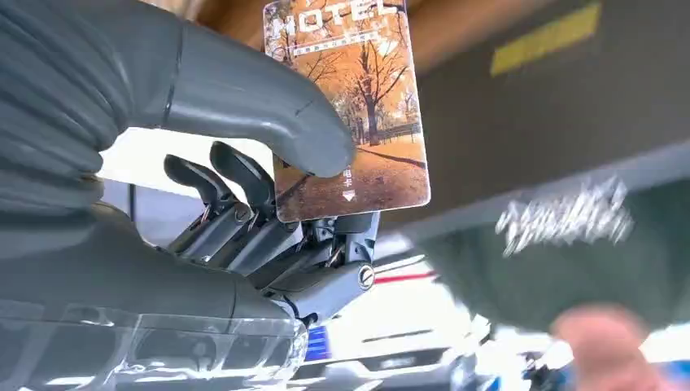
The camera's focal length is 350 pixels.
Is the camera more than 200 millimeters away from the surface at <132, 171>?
yes

